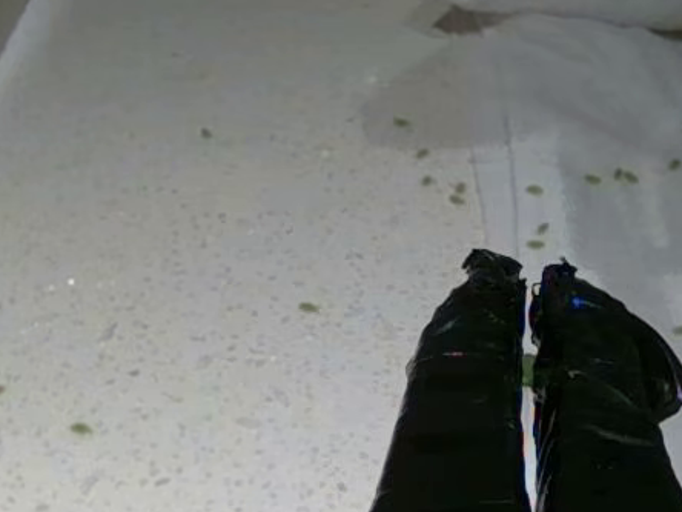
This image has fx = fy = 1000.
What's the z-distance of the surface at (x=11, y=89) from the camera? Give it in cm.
approx. 55.9 cm
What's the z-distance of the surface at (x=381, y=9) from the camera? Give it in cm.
approx. 61.4 cm
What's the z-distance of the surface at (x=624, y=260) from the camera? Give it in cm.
approx. 44.0 cm
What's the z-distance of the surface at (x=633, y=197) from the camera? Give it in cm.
approx. 47.2 cm
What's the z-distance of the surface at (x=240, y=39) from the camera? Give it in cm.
approx. 59.3 cm
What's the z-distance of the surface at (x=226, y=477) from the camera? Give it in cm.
approx. 36.6 cm
